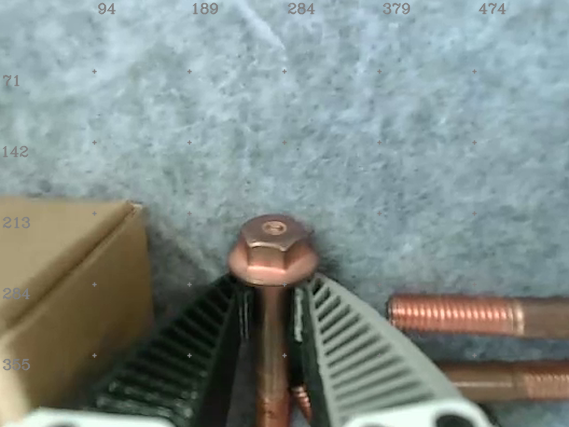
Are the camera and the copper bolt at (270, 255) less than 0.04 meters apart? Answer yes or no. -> No
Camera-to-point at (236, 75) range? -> Maybe 0.103 meters.
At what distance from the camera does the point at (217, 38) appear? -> The point at (217, 38) sits about 0.100 meters away.
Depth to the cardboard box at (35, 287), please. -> The cardboard box at (35, 287) sits about 0.082 meters away.
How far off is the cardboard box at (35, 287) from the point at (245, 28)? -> Roughly 0.062 meters in a straight line.
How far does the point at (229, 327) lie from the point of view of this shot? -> Its depth is about 0.105 meters.
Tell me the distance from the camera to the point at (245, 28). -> I'd say 0.099 meters.
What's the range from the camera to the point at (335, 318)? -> Estimated at 0.102 meters.
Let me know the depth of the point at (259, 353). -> About 0.122 meters from the camera.
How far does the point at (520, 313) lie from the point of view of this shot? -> About 0.112 meters from the camera.
